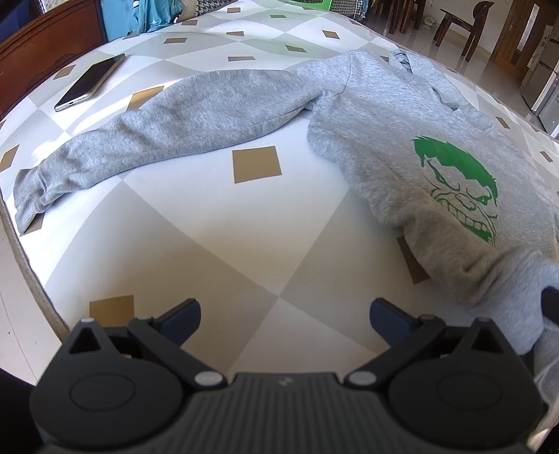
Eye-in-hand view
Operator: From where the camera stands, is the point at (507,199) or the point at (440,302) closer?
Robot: Looking at the point at (507,199) and the point at (440,302), what sits nearer the lens is the point at (440,302).
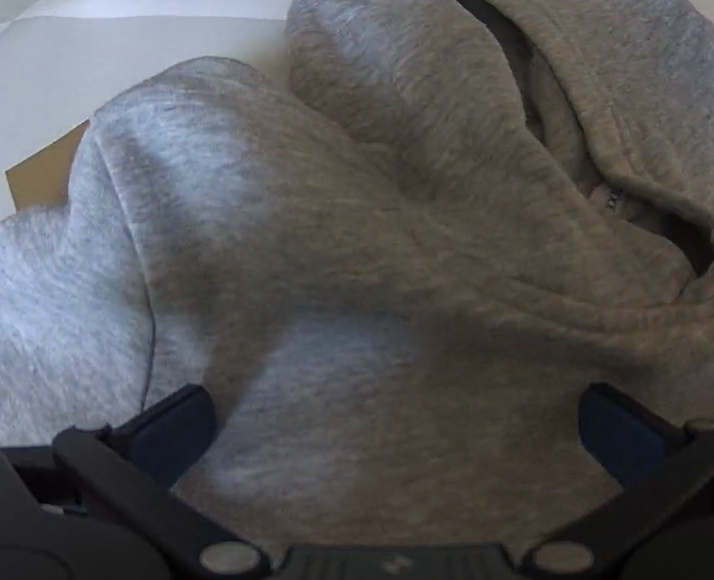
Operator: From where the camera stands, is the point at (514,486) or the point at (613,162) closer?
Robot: Looking at the point at (514,486) and the point at (613,162), what sits nearer the lens is the point at (514,486).
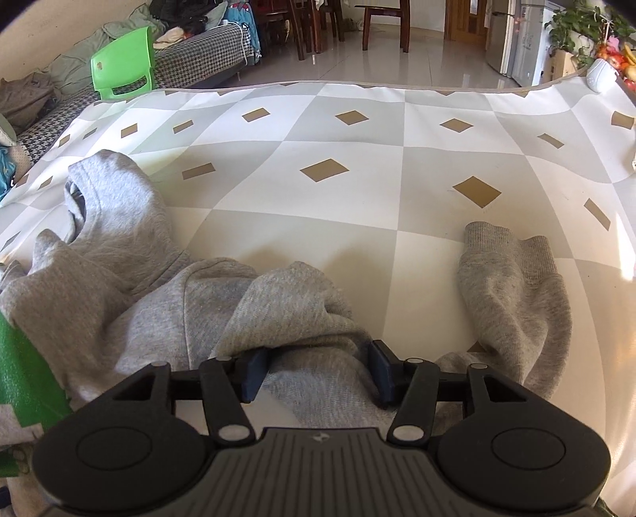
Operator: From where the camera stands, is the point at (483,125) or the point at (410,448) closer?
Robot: Looking at the point at (483,125) and the point at (410,448), what sits nearer the lens is the point at (410,448).
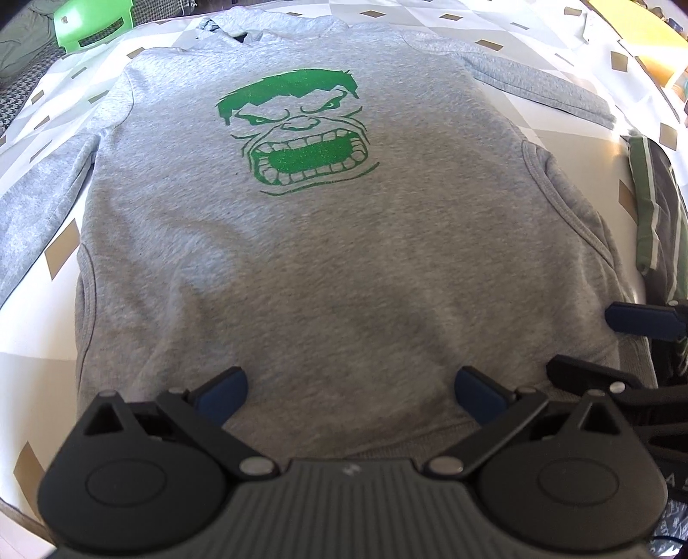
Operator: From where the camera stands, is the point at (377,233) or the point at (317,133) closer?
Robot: Looking at the point at (377,233) and the point at (317,133), what sits nearer the lens is the point at (377,233).
